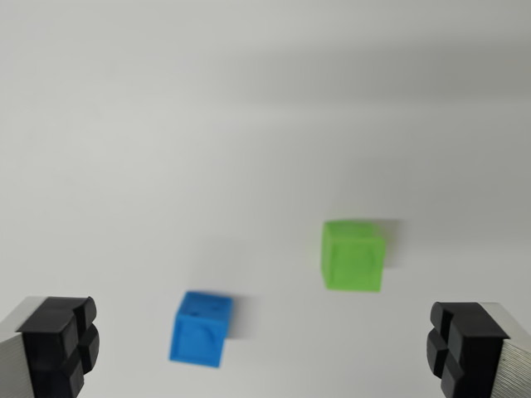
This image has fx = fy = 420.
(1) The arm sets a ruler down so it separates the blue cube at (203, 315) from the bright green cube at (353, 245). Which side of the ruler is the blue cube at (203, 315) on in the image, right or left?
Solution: left
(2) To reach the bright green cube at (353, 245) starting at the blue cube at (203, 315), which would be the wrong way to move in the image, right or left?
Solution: left
